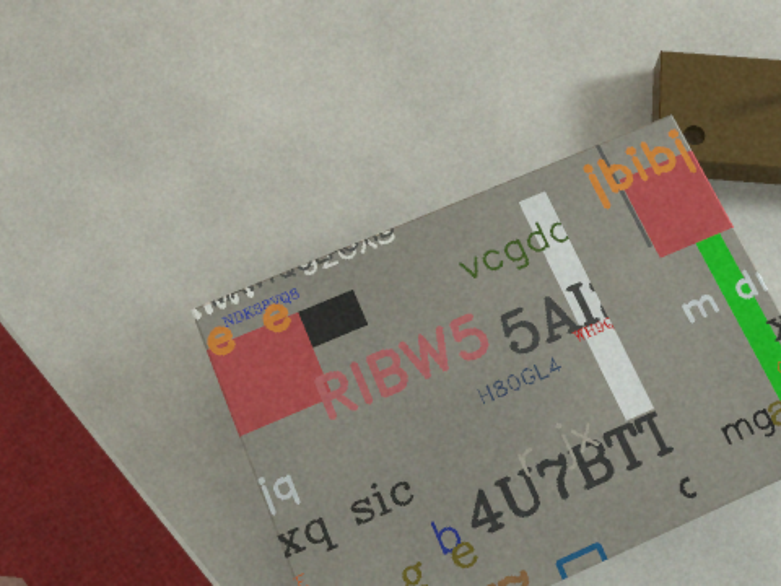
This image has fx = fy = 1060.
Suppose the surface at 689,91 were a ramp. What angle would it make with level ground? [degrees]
About 0 degrees
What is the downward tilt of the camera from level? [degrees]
About 73 degrees
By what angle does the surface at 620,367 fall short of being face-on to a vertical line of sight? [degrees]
About 0 degrees
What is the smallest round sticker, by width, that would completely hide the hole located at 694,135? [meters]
About 0.008 m
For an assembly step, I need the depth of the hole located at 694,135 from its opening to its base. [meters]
About 0.004 m
